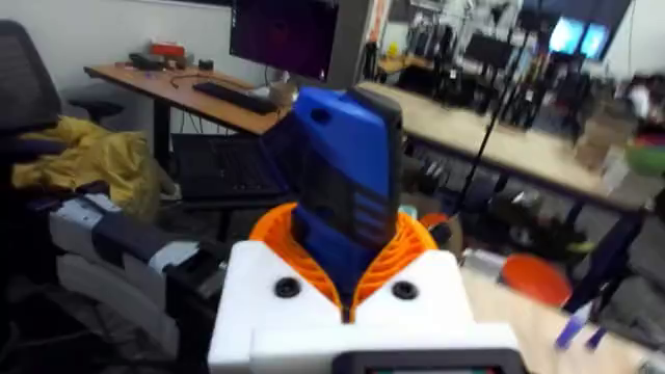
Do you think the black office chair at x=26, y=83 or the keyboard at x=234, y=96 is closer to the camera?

black office chair

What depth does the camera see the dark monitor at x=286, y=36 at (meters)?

1.85

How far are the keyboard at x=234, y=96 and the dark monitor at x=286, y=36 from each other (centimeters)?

38

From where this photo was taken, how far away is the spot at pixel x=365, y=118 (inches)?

6

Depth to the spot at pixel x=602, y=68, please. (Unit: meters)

5.12

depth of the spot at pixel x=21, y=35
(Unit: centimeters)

142

